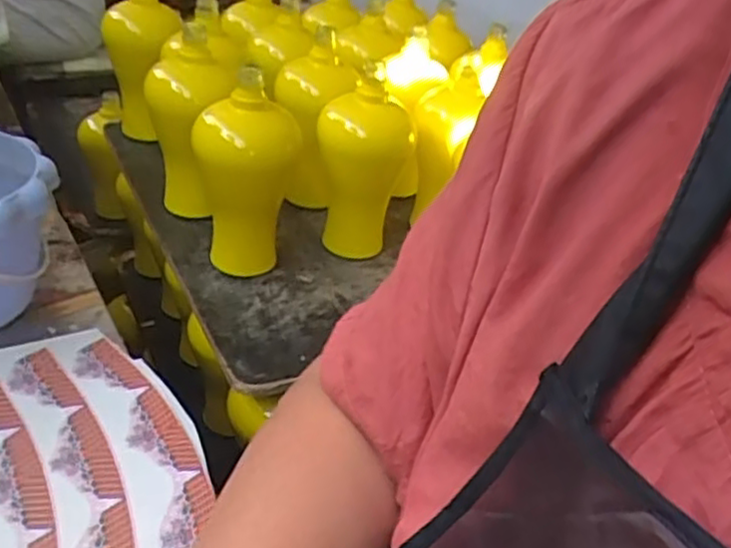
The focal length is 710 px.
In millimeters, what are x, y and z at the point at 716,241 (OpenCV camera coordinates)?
(100, -9, 204)

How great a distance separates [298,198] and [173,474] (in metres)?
0.401

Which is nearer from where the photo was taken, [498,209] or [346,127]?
[498,209]

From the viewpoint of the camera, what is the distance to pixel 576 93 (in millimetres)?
229

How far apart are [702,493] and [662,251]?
2.68 inches

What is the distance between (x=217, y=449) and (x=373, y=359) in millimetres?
558

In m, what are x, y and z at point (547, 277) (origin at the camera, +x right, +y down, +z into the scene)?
(0.060, 0.001, 0.236)

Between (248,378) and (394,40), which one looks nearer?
(248,378)

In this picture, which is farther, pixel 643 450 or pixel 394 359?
pixel 394 359

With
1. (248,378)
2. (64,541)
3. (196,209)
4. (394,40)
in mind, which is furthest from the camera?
(394,40)

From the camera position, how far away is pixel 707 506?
0.640 ft

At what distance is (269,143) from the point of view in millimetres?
653

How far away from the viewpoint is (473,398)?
25.6 centimetres

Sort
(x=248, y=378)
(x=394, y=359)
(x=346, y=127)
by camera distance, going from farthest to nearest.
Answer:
(x=346, y=127) → (x=248, y=378) → (x=394, y=359)

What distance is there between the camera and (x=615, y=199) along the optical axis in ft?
0.734

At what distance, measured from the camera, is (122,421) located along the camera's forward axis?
465 millimetres

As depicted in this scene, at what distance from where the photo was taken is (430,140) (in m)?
0.765

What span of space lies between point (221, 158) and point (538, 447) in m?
0.459

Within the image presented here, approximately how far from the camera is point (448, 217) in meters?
0.269

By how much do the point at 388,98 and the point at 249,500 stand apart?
51.4cm

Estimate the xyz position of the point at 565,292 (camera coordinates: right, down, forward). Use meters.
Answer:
(0.065, 0.006, 0.232)

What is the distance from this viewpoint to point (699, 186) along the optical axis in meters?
0.206
